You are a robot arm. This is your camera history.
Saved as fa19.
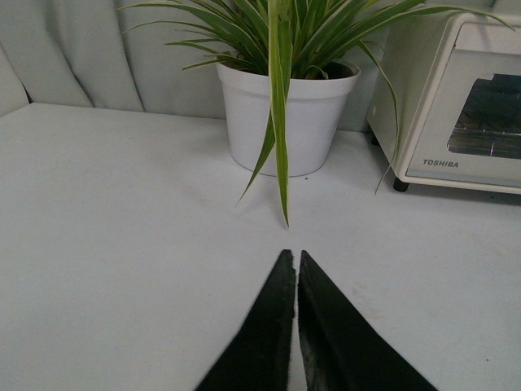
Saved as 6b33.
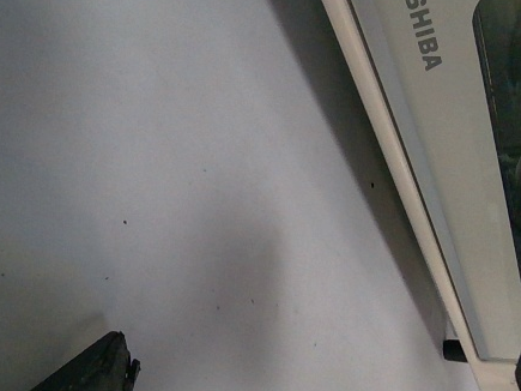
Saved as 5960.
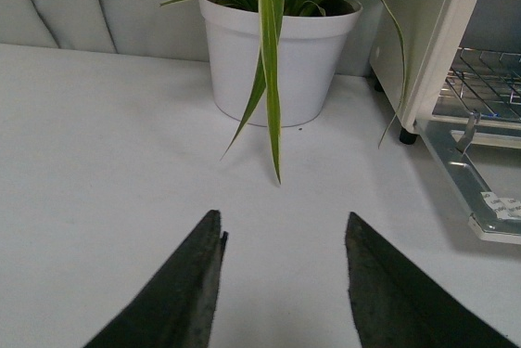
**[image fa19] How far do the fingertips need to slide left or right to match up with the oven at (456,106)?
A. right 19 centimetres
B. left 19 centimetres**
A

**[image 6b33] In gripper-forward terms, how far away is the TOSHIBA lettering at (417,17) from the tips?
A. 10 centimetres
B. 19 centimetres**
A

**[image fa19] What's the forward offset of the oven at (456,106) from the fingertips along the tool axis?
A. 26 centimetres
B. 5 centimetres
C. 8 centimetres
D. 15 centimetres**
A

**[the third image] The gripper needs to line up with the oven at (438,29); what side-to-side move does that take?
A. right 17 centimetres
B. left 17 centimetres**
A

